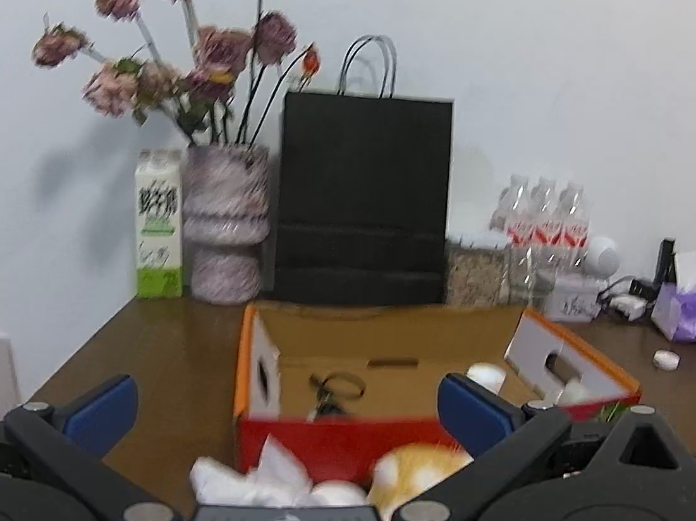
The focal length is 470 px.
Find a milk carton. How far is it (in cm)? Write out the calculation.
Location: (160, 223)
Edges: (135, 224), (181, 224)
Span in the image = 181 - 135 = 46 px
Physical span ≈ 7.3 cm
Depth = focal length * physical span / span in the image = 470 * 7.3 / 46 = 74.6 cm
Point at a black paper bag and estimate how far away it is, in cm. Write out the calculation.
Location: (365, 197)
Edges: (274, 196), (447, 203)
Span in the image = sqrt((447 - 274)^2 + (203 - 196)^2) = 173 px
Physical span ≈ 25.9 cm
Depth = focal length * physical span / span in the image = 470 * 25.9 / 173 = 70.4 cm
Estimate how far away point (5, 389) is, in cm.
90.9
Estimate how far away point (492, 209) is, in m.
0.787
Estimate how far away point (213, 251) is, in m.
0.708
